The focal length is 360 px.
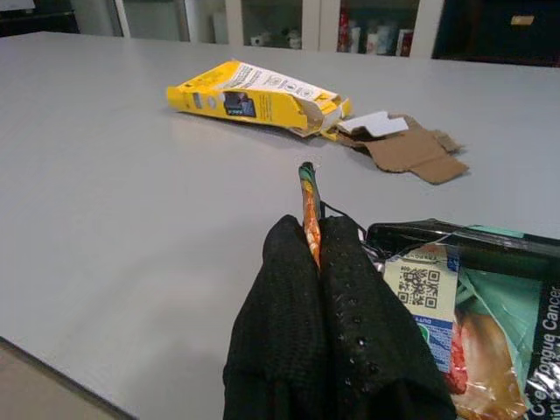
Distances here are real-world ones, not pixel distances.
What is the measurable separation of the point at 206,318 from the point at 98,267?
8.5cm

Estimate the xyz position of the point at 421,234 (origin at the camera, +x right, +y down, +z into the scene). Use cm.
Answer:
(4.3, 0.7, 10.4)

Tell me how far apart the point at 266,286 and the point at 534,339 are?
0.244 feet

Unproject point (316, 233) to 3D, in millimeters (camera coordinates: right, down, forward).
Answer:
(10, 6, 92)

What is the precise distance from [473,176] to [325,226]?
0.252 m

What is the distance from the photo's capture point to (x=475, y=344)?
9.3 cm

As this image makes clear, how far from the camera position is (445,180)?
0.952ft

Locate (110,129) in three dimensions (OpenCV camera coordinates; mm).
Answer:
(-192, -92, 404)

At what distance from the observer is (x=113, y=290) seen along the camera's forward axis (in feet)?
0.671

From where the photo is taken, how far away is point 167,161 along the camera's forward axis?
33.6 cm

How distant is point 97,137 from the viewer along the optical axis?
0.386 m

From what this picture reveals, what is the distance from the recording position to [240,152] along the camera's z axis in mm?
347

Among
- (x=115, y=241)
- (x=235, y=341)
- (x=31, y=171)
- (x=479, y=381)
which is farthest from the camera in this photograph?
(x=31, y=171)

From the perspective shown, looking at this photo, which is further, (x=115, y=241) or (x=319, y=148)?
(x=319, y=148)

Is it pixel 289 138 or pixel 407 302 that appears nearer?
pixel 407 302

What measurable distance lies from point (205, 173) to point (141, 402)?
0.200m

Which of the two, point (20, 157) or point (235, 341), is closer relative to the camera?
point (235, 341)

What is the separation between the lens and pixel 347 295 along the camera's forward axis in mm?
65

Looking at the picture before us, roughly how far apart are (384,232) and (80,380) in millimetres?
153

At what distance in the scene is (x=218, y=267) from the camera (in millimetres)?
218

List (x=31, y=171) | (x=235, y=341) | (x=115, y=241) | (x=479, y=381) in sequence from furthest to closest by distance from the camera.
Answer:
(x=31, y=171)
(x=115, y=241)
(x=479, y=381)
(x=235, y=341)

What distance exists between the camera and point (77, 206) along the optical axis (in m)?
0.277

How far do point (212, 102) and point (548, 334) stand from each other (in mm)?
371
